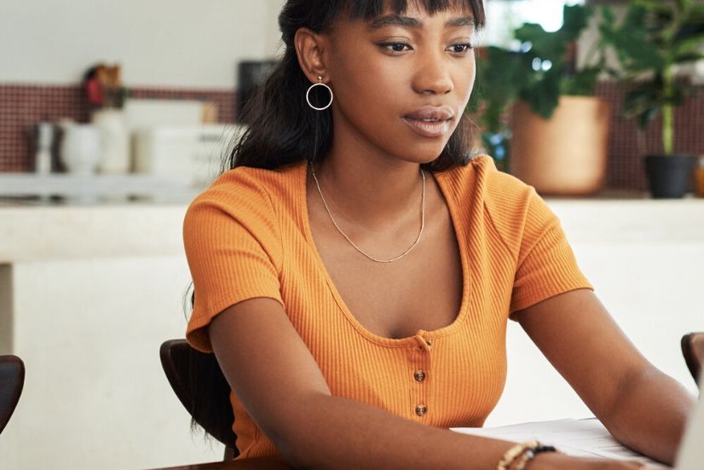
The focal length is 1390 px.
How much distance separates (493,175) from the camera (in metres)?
1.69

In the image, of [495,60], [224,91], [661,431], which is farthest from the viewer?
[224,91]

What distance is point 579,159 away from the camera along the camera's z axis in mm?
3604

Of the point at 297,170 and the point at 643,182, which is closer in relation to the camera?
the point at 297,170

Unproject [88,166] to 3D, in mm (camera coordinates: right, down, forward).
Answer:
(-1020, -264, 5339)

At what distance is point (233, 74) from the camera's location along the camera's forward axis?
235 inches

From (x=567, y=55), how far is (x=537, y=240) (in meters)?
2.30

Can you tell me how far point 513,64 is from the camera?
3.51m

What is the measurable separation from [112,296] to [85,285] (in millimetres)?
57

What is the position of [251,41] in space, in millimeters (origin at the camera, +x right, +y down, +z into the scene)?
(-441, -844, 6041)

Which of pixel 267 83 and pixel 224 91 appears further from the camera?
pixel 224 91

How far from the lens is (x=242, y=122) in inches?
68.3

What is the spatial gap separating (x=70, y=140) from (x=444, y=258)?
155 inches

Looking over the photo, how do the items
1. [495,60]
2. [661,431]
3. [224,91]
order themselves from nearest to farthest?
[661,431]
[495,60]
[224,91]

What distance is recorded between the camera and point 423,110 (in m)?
1.49

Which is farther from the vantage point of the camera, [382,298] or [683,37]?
[683,37]

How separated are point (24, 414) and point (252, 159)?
1100 millimetres

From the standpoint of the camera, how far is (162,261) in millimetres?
2716

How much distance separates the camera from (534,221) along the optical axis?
1.64 meters

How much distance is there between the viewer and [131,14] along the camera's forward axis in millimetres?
5702

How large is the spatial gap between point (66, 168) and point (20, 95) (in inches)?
14.2

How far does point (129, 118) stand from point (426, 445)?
15.1 ft

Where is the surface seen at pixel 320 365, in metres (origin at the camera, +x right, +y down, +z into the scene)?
(-0.03, 0.14, 1.47)
